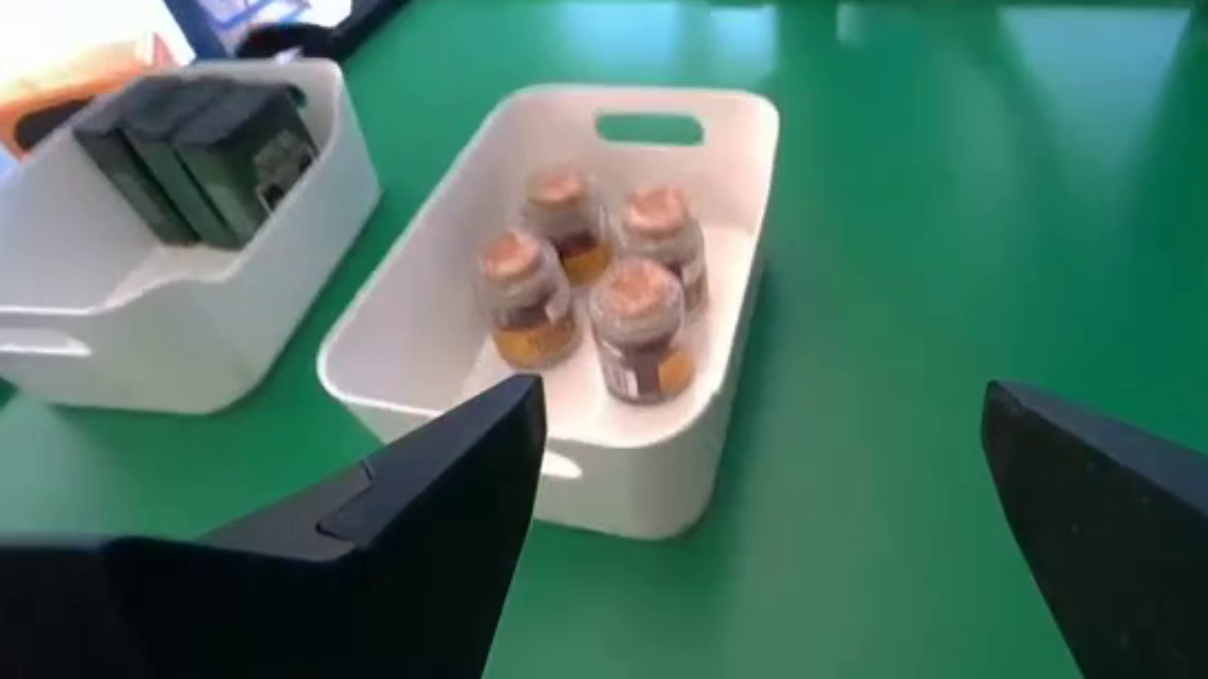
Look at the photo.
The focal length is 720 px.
Compute the depth of the jar @ x=638, y=298 in camera coordinates. I need it in inches. Round it.
Answer:
11 inches
Find the distance between the white tray @ x=411, y=360 and the camera. I need it in inches. Round it.
Answer:
12 inches
Does the jar @ x=638, y=298 fit in 2 inches of space side to side? Return a boolean.
Answer:
true
